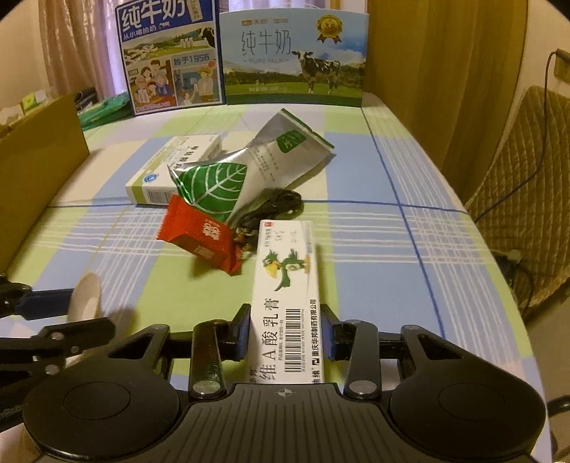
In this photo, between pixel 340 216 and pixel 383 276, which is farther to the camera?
pixel 340 216

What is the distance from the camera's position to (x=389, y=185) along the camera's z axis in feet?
0.909

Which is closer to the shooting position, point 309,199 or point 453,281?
point 453,281

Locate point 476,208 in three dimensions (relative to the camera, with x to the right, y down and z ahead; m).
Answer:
(0.585, -0.116, 0.656)

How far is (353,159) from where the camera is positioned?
316mm

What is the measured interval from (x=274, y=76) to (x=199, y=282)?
0.425 meters

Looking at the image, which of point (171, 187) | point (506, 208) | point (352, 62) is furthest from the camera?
point (506, 208)

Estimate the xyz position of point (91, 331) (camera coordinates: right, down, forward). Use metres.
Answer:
(-0.111, 0.049, 0.117)

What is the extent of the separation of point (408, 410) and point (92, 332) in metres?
0.156

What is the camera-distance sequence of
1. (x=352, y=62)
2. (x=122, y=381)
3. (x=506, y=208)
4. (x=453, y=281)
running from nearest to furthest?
(x=122, y=381)
(x=453, y=281)
(x=352, y=62)
(x=506, y=208)

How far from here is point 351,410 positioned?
0.160 ft

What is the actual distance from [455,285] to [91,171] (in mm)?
488

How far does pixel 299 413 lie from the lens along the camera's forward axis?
48 mm

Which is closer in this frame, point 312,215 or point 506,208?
point 312,215

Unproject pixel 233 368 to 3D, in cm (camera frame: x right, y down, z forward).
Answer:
(-2.9, 6.8, 13.6)

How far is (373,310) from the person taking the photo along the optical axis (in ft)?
0.571

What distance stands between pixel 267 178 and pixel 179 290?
0.128 metres

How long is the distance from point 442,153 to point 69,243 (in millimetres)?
878

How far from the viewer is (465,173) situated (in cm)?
70.0

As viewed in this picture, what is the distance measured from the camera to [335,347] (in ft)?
0.305

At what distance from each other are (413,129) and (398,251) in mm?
579

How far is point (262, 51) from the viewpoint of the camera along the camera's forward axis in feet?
1.290

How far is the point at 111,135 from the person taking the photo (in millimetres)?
423
